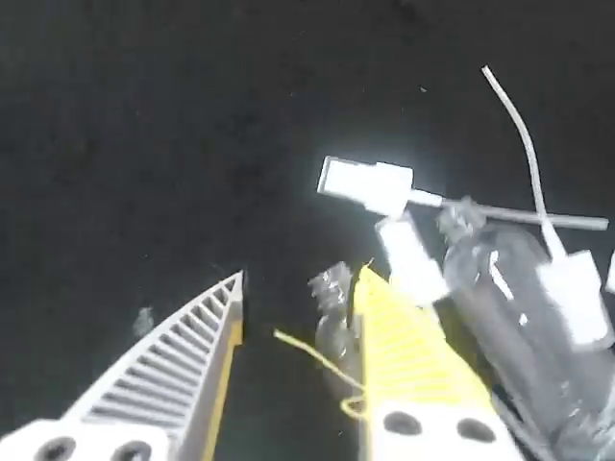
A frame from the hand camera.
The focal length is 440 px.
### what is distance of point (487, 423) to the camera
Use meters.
It's roughly 0.079 meters from the lens.

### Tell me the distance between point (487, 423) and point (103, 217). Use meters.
Somewhere around 0.186 meters.

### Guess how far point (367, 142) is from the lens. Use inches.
Maybe 9.0 inches.

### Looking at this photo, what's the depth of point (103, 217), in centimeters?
Close to 20.9 centimeters.

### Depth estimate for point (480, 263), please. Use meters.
Around 0.203 meters.

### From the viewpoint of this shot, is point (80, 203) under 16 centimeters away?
No

